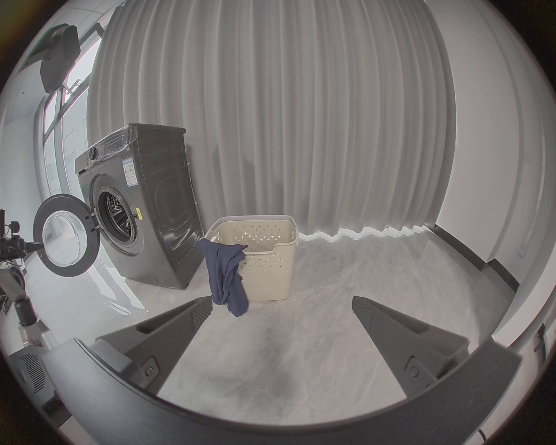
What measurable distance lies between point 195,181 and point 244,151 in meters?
0.393

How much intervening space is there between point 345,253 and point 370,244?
273mm

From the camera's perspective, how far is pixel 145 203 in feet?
1.569

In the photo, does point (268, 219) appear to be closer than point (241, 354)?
No

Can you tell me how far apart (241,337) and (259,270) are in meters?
0.305

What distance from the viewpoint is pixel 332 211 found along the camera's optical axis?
1097 mm

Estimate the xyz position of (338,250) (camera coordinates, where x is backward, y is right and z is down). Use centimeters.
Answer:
(-103.9, 43.9, 20.6)

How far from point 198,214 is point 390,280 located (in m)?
1.284

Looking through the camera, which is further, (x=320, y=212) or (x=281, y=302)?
(x=320, y=212)

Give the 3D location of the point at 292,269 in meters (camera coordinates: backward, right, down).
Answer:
(-0.612, 0.057, 0.199)

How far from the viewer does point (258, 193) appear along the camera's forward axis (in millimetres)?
1008

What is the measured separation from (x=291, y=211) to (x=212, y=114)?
85.1 centimetres

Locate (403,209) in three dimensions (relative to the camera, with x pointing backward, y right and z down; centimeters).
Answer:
(-109.2, 110.5, -11.0)

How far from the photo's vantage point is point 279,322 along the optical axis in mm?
587

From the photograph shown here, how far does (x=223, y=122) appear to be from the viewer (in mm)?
807

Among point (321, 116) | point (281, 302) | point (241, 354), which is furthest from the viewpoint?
point (321, 116)

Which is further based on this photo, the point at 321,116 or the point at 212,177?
the point at 212,177

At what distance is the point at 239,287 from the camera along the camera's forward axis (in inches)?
23.06

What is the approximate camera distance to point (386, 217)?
1.119 metres

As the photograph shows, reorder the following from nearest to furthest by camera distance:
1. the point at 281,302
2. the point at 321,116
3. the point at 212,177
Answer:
the point at 281,302 < the point at 321,116 < the point at 212,177

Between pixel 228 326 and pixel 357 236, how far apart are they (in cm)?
114.7

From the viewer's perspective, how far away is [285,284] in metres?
0.636

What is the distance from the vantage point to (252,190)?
1.043 meters
